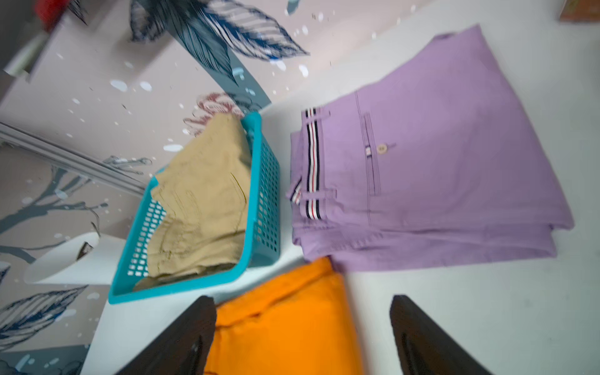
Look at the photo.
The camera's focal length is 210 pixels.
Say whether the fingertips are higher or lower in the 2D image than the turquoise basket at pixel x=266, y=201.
lower
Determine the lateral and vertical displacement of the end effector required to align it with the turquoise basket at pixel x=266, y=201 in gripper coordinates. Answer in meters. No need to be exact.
0.05 meters left, then 0.07 meters down
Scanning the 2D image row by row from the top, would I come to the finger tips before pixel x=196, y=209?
no
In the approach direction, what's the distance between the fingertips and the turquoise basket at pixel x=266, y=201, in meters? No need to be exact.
0.21 meters
